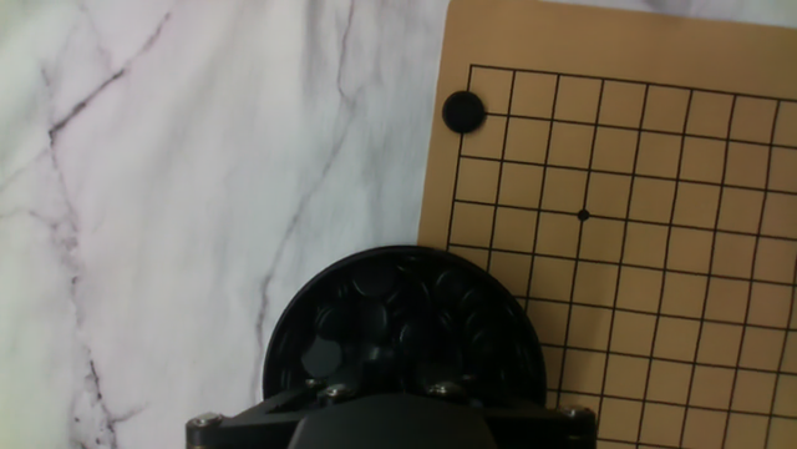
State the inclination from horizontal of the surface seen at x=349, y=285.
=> Approximately 5°
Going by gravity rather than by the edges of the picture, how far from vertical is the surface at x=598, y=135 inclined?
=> Approximately 89°
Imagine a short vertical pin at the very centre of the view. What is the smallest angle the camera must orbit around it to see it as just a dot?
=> Approximately 4°
